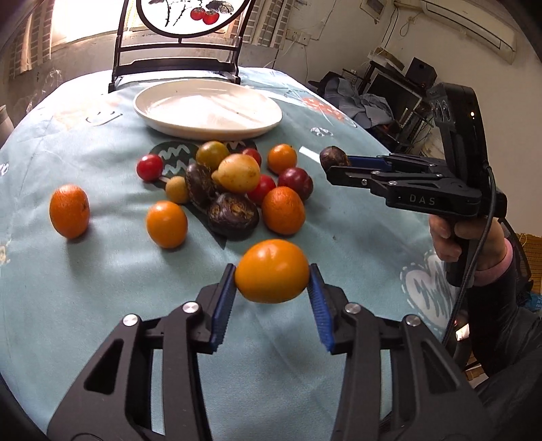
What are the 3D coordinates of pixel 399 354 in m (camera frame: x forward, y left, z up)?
(0.052, -0.046, -0.050)

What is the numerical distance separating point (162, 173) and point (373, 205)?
27.8 cm

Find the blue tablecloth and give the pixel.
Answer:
(68,305)

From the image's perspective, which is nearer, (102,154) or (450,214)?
(450,214)

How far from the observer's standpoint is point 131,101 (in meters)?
0.291

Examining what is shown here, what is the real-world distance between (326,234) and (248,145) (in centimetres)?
15.5

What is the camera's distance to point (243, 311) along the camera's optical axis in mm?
141

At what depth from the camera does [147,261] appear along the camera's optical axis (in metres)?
0.140

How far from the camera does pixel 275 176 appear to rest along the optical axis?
259 millimetres

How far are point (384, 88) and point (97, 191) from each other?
1.733 metres

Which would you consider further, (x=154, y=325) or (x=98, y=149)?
(x=98, y=149)

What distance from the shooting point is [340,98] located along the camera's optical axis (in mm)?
1060

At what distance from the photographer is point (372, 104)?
3.620 ft

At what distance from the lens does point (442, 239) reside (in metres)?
0.155

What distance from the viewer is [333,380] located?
11.4cm

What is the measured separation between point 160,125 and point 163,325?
0.229m

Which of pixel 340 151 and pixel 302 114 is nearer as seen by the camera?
pixel 340 151

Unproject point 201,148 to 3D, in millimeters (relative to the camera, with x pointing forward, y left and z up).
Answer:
(209, 76, 72)
